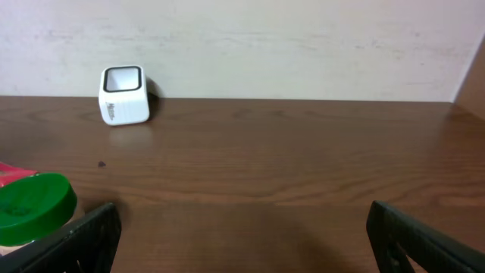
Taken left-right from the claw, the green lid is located 17.3 centimeters left.
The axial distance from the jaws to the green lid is 9.5 centimeters.
